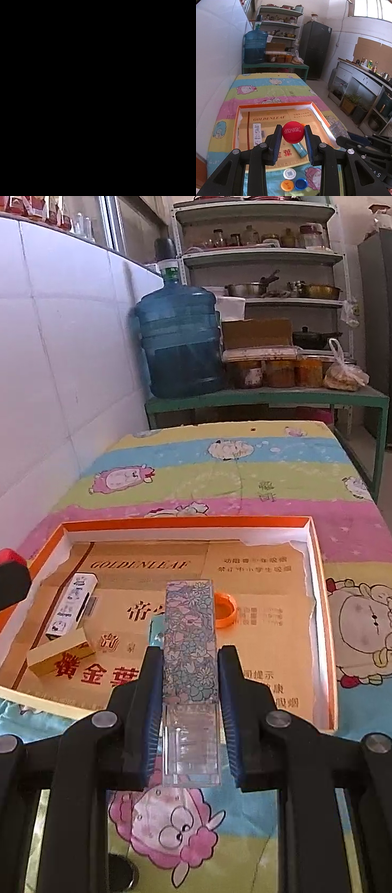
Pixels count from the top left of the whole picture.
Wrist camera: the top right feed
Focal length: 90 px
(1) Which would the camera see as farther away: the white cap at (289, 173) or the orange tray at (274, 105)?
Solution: The orange tray
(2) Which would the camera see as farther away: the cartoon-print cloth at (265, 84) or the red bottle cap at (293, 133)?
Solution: The cartoon-print cloth
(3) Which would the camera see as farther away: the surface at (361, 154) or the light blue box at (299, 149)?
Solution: The light blue box at (299, 149)
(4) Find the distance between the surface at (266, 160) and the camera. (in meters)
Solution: ~0.059 meters
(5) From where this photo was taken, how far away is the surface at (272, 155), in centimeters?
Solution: ~6.4 centimeters
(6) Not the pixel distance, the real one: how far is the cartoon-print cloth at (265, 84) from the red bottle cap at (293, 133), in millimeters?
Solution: ~476 millimeters
